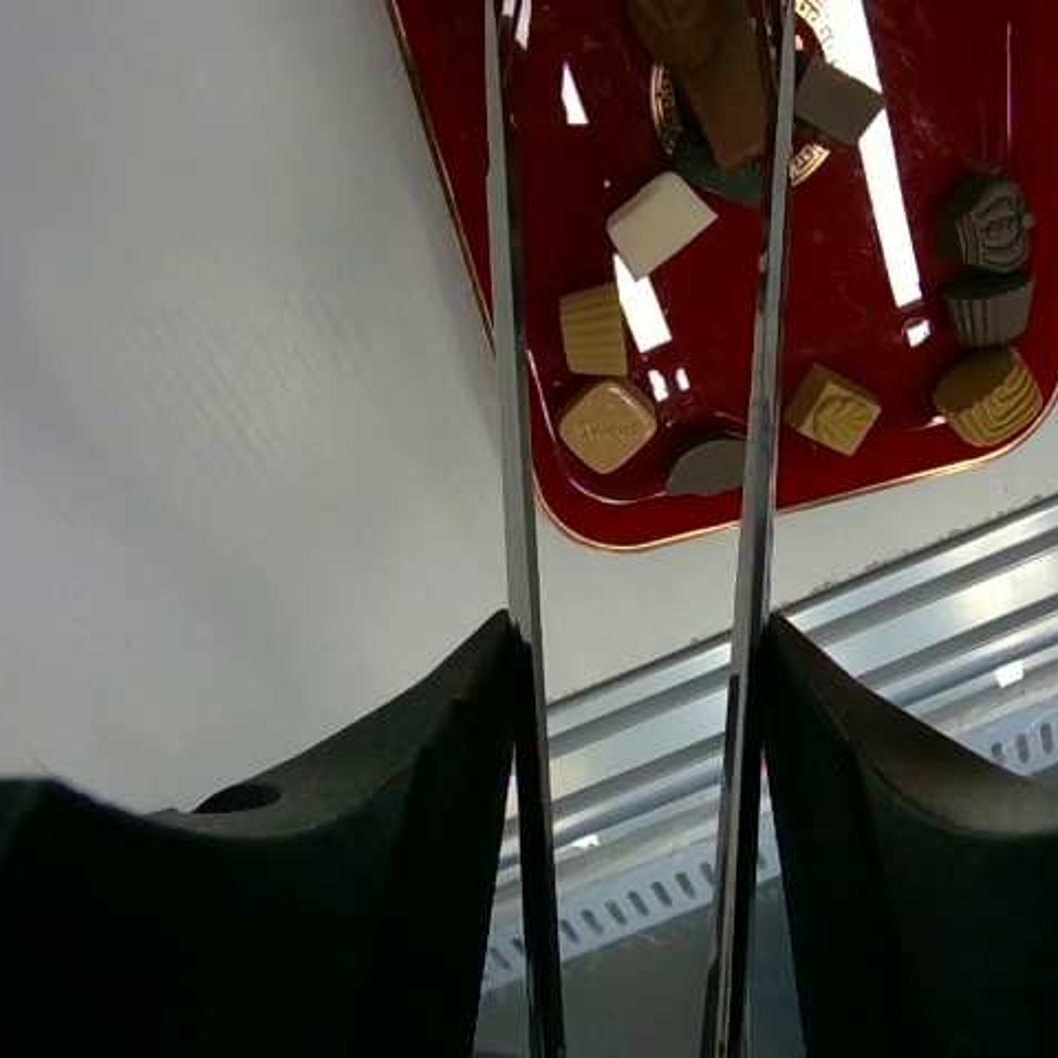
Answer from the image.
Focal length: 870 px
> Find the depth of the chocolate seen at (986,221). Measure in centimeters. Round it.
24
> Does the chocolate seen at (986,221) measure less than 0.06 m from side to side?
yes
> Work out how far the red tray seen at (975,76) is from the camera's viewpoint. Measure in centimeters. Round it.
24
